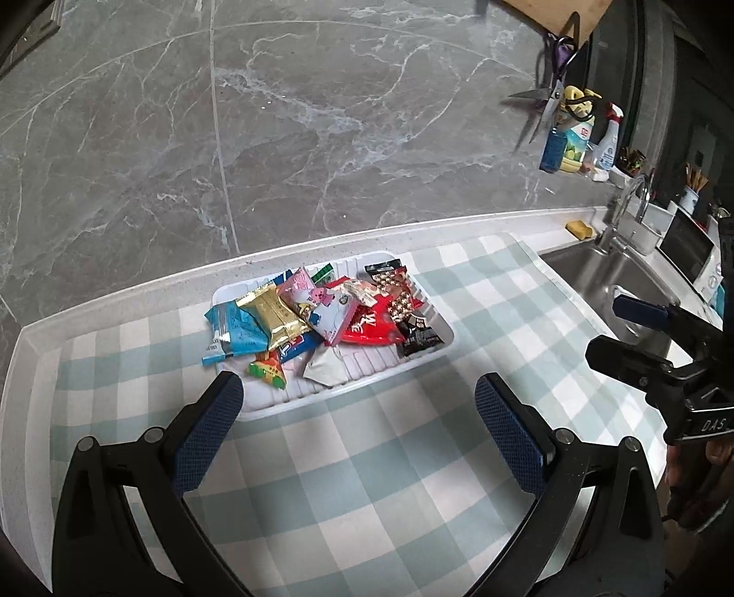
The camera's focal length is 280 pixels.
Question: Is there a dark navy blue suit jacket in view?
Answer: No

Question: Point to any snack packets.
Answer: (320, 316)

Question: Does the photo show a black packet?
Answer: Yes

